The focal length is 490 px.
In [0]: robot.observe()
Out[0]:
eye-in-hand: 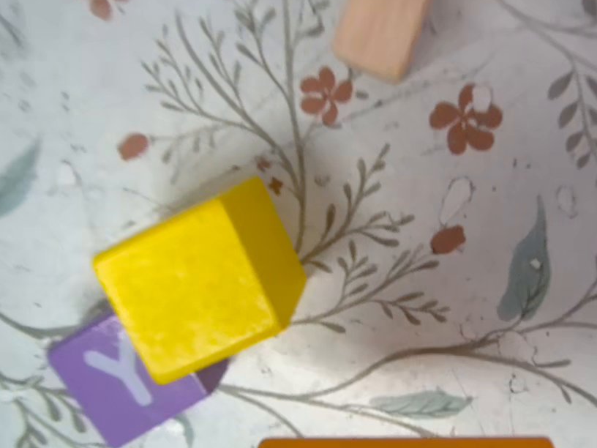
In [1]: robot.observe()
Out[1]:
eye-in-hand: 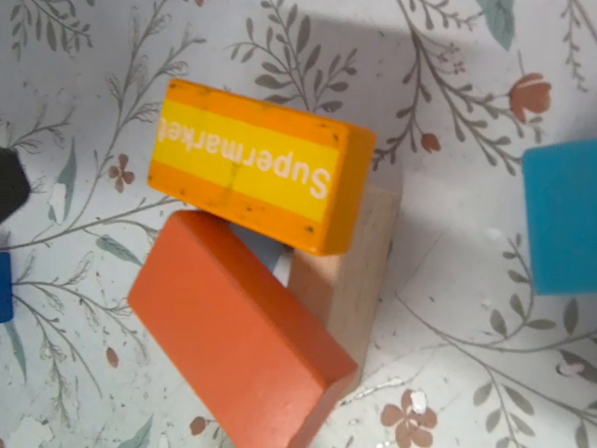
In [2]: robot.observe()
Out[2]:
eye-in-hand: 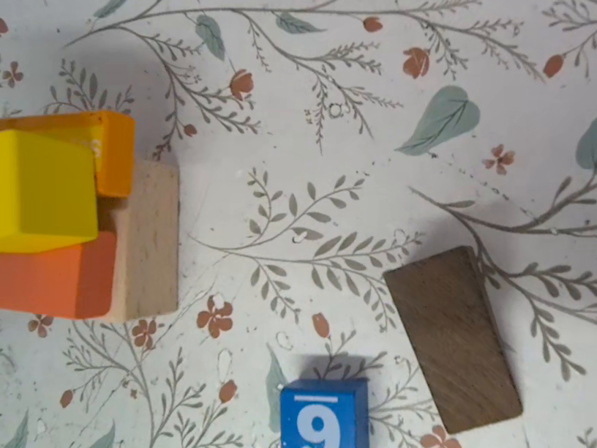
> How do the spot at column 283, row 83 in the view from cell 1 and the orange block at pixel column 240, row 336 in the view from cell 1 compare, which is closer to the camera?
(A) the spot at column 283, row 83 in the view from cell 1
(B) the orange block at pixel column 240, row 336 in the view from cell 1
B
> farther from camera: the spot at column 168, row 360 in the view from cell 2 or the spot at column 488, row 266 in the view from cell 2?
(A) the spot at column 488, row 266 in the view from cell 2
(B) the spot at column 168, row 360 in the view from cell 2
B
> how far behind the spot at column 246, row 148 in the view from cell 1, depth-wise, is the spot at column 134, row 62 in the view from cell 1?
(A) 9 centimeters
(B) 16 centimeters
A
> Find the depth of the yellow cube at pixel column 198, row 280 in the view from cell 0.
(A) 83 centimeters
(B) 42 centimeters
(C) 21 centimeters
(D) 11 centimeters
D
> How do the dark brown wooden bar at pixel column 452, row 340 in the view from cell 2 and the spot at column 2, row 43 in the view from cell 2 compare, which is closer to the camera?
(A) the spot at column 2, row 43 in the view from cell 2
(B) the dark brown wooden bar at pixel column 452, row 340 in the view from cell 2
B
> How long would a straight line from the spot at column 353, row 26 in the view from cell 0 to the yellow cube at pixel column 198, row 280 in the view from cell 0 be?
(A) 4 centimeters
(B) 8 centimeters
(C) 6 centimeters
C
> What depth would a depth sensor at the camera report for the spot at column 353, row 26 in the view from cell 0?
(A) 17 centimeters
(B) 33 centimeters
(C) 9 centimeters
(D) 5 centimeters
C
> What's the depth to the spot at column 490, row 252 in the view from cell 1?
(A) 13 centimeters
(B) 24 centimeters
A
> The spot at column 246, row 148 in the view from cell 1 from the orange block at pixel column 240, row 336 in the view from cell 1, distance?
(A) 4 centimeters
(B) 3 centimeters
A
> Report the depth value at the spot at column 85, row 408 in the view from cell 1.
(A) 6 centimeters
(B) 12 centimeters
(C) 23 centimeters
C
